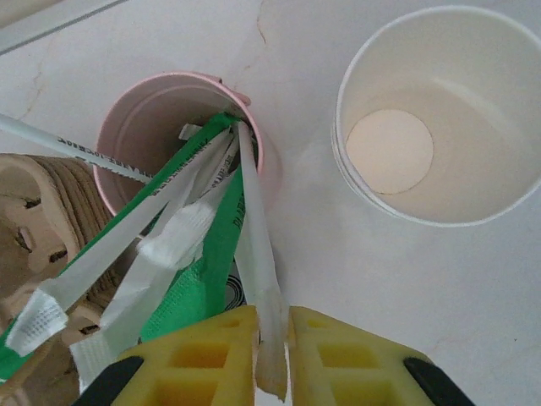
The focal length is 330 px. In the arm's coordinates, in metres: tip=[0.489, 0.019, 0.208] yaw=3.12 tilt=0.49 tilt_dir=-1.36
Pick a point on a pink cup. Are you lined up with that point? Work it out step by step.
Pink cup: at (141, 127)
Spot straight below the gripper: (273, 321)
Gap right in the picture ≈ -0.097 m
Gap up in the picture ≈ 0.082 m
Picture right, in the arm's axes = (cos(yaw), sin(yaw)) = (cos(3.12), sin(3.12)) = (-1.000, 0.022)
Picture up, in the arm's axes = (-sin(yaw), cos(yaw)) = (-0.022, -1.000)
Move = gap right · picture right + gap up · picture up = -0.097 · (-1.000, 0.022) + 0.082 · (-0.022, -1.000) = (0.095, -0.084) m
New position = tip + move = (0.489, 0.019) + (0.095, -0.084) = (0.584, -0.065) m
Distance to move = √(0.095² + (-0.084)²) = 0.127 m
Lined up (within 0.02 m)? 0.127 ≥ 0.02, so no
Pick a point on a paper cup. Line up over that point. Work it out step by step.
Paper cup: at (436, 128)
Spot straight below the gripper: (273, 321)
Gap right in the picture ≈ 0.092 m
Gap up in the picture ≈ 0.084 m
Picture right, in the arm's axes = (cos(yaw), sin(yaw)) = (cos(3.12), sin(3.12)) = (-1.000, 0.022)
Picture up, in the arm's axes = (-sin(yaw), cos(yaw)) = (-0.022, -1.000)
Move = gap right · picture right + gap up · picture up = 0.092 · (-1.000, 0.022) + 0.084 · (-0.022, -1.000) = (-0.094, -0.082) m
New position = tip + move = (0.489, 0.019) + (-0.094, -0.082) = (0.395, -0.063) m
Distance to move = √((-0.094)² + (-0.082)²) = 0.125 m
Lined up before the move (within 0.02 m)? 0.125 ≥ 0.02, so no
